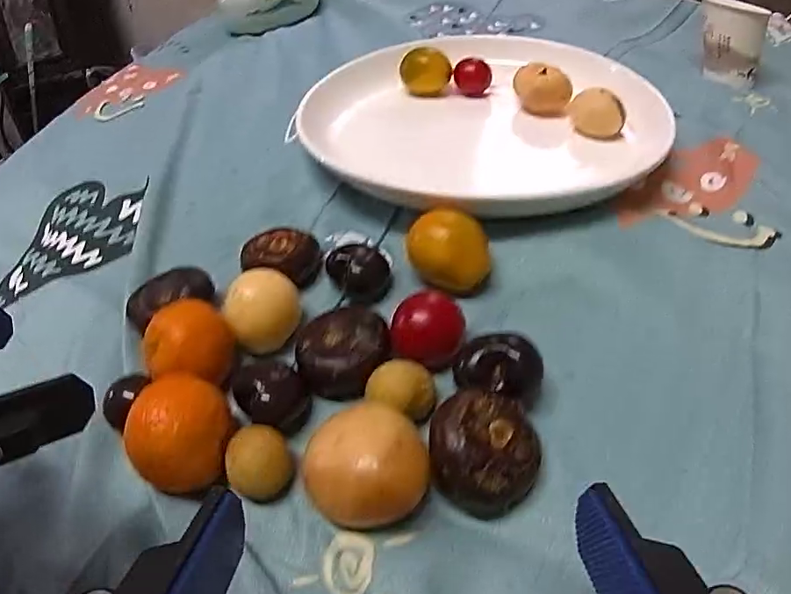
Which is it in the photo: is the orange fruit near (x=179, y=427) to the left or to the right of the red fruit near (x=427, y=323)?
Left
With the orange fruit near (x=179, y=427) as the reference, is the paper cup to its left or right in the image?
Right
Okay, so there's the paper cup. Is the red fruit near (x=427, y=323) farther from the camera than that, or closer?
Closer
